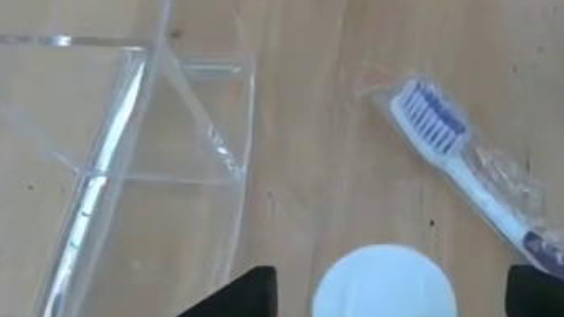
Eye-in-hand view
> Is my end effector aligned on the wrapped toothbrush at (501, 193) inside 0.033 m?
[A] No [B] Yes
A
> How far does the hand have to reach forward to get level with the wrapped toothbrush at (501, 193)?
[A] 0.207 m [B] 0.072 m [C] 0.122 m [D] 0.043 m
B
